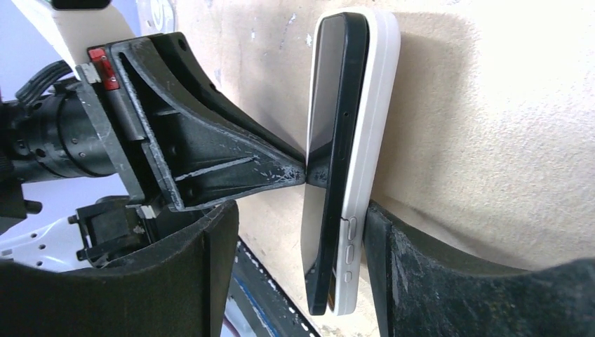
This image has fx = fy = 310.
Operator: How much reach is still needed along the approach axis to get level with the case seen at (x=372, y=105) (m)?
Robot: 0.011
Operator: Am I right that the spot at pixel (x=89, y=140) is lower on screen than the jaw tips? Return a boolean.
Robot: False
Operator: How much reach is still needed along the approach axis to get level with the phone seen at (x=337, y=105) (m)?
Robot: 0.013
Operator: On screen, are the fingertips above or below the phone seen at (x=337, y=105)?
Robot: Below
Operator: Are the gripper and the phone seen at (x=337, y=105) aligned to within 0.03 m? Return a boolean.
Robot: False
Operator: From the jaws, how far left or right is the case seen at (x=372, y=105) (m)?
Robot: right: 0.028
